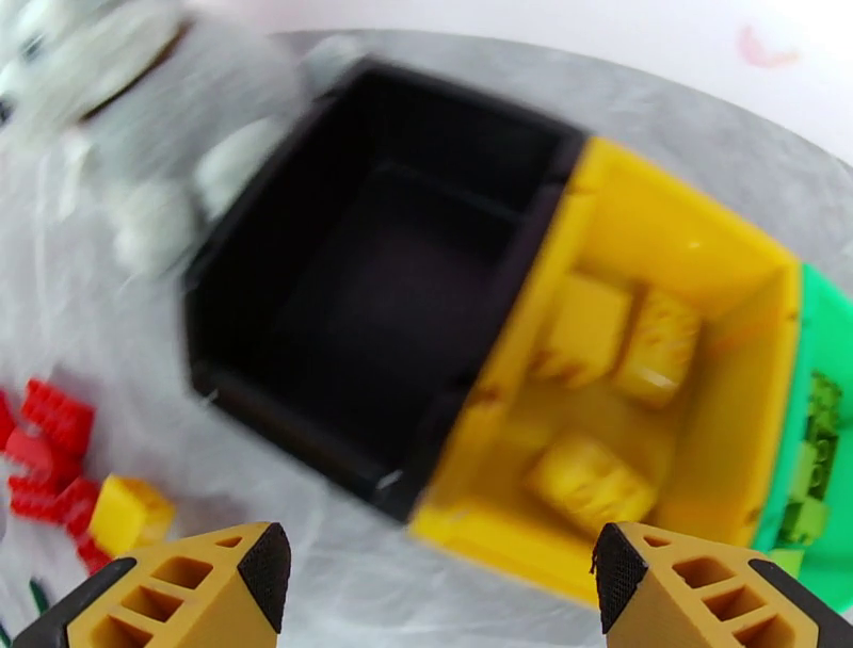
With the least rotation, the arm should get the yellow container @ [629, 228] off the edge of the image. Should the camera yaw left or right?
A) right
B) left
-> B) left
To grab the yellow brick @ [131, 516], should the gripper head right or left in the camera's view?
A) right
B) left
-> B) left
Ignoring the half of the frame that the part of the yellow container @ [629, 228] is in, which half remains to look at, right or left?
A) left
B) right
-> A) left
